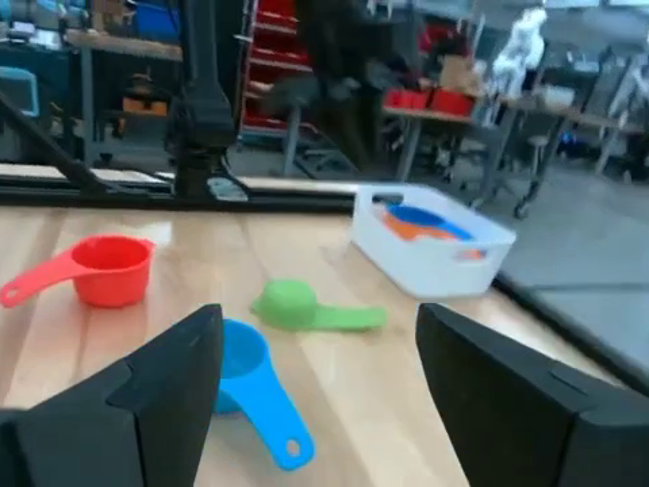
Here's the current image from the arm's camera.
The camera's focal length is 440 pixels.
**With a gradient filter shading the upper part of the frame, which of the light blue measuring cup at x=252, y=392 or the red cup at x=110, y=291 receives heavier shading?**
the red cup

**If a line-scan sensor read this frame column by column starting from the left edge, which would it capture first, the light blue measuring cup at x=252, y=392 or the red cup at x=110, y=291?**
the red cup

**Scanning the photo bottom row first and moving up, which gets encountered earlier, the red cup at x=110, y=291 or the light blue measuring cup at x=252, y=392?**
the light blue measuring cup

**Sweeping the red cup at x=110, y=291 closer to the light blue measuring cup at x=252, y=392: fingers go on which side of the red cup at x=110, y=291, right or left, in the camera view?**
left

